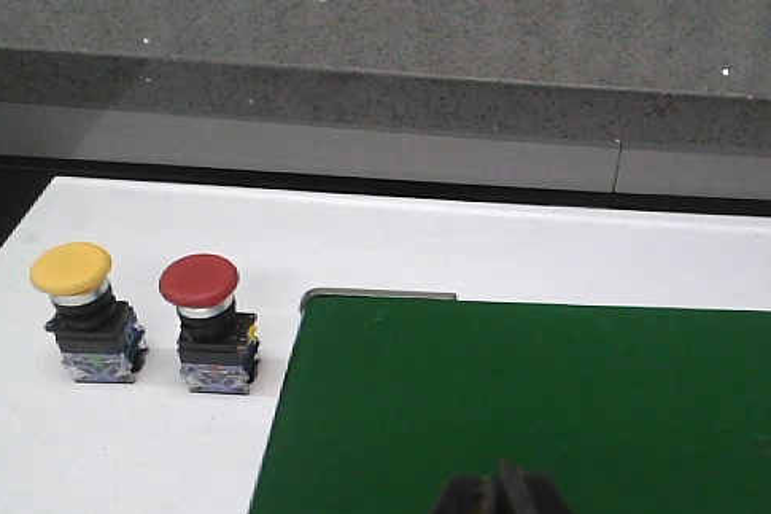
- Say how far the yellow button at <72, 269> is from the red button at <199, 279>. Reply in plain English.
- The 3D distance between the yellow button at <72, 269> and the red button at <199, 279> comes to 2.5 in.
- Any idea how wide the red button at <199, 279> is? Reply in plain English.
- The width across the red button at <199, 279> works out to 1.5 in.
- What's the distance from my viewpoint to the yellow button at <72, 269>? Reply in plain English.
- Seen from the camera, the yellow button at <72, 269> lies at a depth of 15.7 in.
